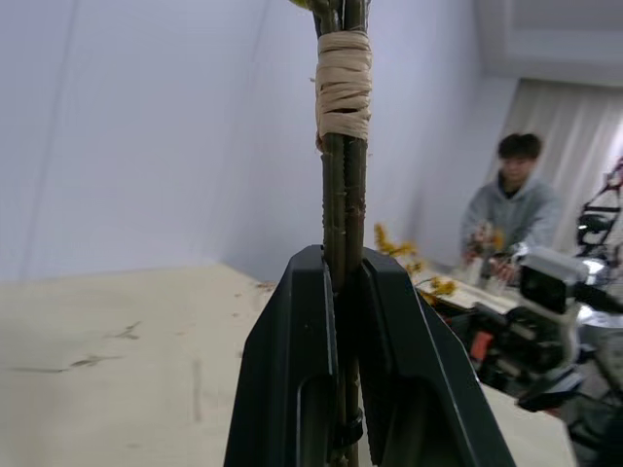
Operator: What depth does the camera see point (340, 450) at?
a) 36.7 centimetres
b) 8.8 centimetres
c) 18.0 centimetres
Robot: b
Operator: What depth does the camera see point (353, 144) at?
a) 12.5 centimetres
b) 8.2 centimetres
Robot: b
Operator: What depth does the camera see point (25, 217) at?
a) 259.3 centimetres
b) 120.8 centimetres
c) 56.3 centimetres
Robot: c
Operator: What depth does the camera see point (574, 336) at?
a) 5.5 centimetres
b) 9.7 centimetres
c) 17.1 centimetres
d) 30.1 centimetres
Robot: d
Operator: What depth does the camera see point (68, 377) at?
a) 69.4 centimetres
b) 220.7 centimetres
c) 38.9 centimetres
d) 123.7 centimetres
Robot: c
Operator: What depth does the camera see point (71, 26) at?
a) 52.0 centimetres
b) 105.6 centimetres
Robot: a
